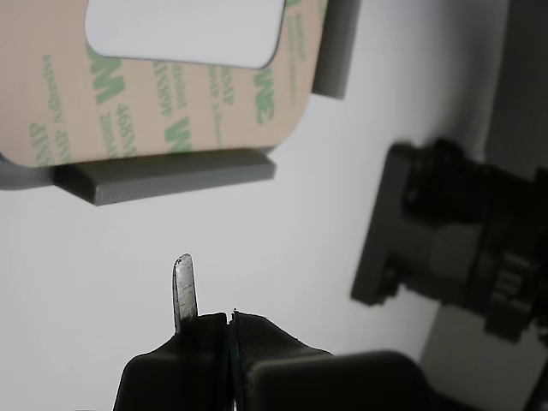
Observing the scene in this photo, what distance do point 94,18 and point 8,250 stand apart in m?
0.11

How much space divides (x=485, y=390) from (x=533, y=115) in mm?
642

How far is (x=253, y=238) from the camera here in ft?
1.25

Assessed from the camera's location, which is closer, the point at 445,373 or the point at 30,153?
the point at 30,153

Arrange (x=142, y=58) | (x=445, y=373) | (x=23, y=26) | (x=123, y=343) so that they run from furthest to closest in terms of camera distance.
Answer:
(x=445, y=373) → (x=123, y=343) → (x=142, y=58) → (x=23, y=26)

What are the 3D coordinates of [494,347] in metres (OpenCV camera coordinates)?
(0.452, 0.274, 1.164)

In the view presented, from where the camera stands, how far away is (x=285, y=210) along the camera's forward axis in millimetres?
402

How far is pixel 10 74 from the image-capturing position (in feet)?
0.44

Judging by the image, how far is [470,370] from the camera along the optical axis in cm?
120.8

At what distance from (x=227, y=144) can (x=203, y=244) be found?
0.12 m

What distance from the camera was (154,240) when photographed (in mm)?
297

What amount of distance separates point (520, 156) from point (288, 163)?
652 mm

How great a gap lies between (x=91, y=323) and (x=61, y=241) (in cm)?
5.1

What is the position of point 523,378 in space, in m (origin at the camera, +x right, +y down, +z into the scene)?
(0.520, 0.344, 1.133)

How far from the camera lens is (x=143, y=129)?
184mm

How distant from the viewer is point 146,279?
0.986 feet

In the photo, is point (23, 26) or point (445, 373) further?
point (445, 373)

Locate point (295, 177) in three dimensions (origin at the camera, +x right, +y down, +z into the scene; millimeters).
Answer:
(8, -28, 401)

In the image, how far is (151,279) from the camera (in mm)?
304

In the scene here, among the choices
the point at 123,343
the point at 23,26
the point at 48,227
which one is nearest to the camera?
the point at 23,26

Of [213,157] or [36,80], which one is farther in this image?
[213,157]

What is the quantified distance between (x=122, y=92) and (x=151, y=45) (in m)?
0.02

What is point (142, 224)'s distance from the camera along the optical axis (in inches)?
11.26
